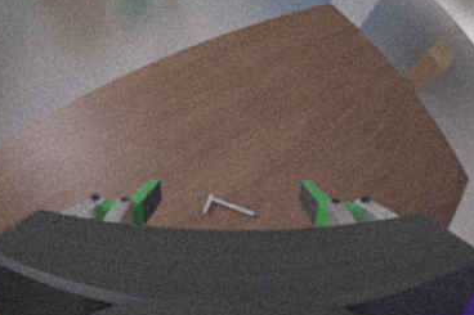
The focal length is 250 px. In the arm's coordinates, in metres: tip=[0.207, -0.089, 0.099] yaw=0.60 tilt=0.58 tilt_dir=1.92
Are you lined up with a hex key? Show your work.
Hex key: at (226, 205)
Spot straight below the gripper: (208, 216)
Gap right in the image ≈ 0.020 m
Gap up in the image ≈ 0.013 m
Image right, in the arm's axes = (cos(yaw), sin(yaw)) = (cos(0.60), sin(0.60)) = (0.825, 0.565)
Image up, in the arm's axes = (-sin(yaw), cos(yaw)) = (-0.565, 0.825)
Move = gap right * image right + gap up * image up = 0.020 * (0.825, 0.565) + 0.013 * (-0.565, 0.825) = (0.009, 0.022) m
Goal = tip + move = (0.207, -0.089) + (0.009, 0.022) = (0.216, -0.067) m
Distance to move = sqrt(0.009^2 + 0.022^2) = 0.024 m
Lined up (within 0.02 m)? 0.024 >= 0.02, so no
